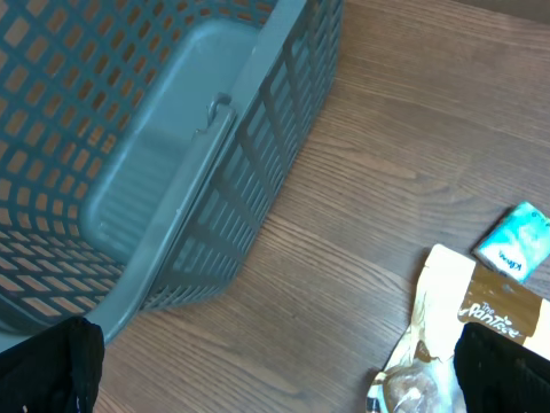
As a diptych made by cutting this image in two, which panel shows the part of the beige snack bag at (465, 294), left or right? right
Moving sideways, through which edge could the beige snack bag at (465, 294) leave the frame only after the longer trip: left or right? left
